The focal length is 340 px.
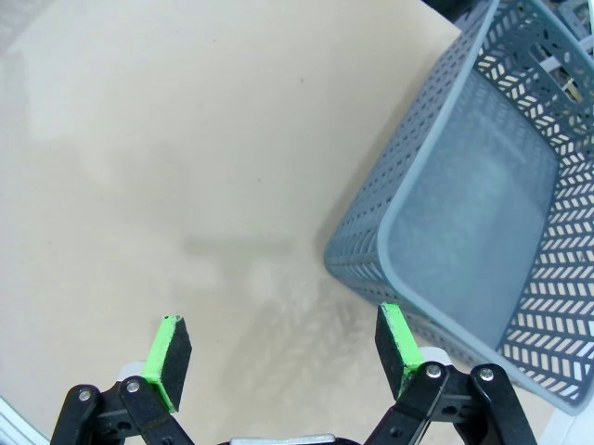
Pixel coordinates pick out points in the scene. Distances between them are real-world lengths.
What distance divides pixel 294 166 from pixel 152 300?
14.9 cm

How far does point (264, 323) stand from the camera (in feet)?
0.80

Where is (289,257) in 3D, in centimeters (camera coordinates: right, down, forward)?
(-0.6, 1.9, 25.2)

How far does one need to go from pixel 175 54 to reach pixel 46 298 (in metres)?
0.23

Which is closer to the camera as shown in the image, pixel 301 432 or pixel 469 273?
pixel 301 432

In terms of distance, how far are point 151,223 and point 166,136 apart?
0.07 metres

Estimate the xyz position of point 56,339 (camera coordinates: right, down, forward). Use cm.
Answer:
(-19.1, 8.5, 20.9)

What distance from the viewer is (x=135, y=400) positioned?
3.20 inches

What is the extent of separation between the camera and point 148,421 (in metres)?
0.07

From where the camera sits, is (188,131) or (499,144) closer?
(188,131)

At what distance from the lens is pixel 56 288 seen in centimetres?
21.4

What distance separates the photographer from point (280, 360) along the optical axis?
24.2 cm

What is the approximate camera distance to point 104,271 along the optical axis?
0.735 ft

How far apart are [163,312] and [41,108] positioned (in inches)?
8.41

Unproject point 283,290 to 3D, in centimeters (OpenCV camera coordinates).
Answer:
(-1.0, 4.4, 24.8)

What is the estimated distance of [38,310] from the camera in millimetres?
208

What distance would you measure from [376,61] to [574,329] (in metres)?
0.30

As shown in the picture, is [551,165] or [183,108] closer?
[183,108]

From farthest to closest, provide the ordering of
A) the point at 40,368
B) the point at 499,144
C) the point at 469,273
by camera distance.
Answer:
the point at 499,144, the point at 469,273, the point at 40,368

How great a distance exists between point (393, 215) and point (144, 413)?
11.7 centimetres

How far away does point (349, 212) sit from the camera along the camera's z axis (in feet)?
0.82

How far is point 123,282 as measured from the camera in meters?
0.23

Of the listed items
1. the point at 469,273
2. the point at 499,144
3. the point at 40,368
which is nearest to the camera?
the point at 40,368
